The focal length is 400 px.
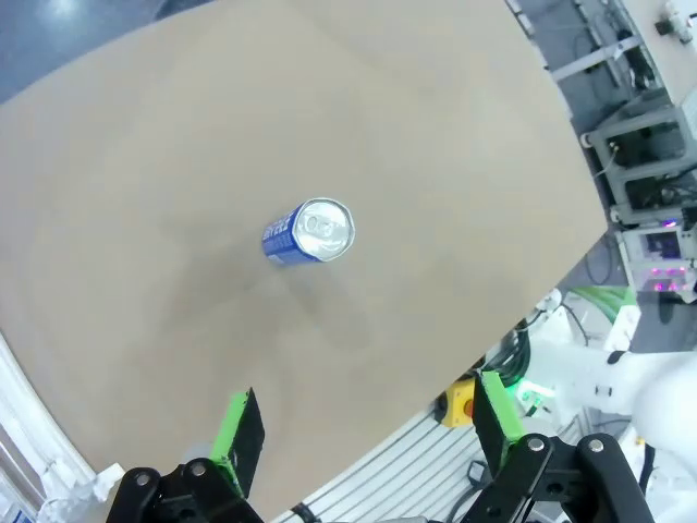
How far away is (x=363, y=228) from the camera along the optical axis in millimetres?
431

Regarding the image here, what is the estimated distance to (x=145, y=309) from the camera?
1.201ft

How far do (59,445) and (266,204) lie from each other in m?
0.363

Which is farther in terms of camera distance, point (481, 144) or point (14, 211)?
point (481, 144)

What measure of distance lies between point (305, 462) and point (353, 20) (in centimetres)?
53.2

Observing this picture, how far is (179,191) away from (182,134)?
0.061 m

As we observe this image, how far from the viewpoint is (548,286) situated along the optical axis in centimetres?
51.3

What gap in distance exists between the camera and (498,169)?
0.482 meters

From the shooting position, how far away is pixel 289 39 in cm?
40.0

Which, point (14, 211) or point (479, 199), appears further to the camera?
point (479, 199)

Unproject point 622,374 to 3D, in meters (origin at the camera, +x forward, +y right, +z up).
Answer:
(0.548, 0.467, -0.182)

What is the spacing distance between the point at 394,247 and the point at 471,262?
10.4 cm

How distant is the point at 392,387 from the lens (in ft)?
1.465

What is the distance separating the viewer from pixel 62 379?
0.337 m

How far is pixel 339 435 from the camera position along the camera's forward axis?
42.9cm

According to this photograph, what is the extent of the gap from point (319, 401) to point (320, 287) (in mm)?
128

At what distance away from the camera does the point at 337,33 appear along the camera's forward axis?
0.416m

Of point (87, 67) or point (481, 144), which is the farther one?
point (481, 144)

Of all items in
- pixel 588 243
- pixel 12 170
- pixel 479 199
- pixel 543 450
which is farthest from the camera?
pixel 588 243

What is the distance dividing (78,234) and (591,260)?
1954 mm

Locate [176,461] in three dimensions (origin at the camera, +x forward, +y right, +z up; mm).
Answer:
(375, -192, -215)

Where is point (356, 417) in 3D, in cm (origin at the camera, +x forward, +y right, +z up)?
(43.5, 0.8, -17.3)

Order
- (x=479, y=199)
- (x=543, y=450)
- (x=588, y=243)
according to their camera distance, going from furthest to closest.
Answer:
1. (x=588, y=243)
2. (x=479, y=199)
3. (x=543, y=450)
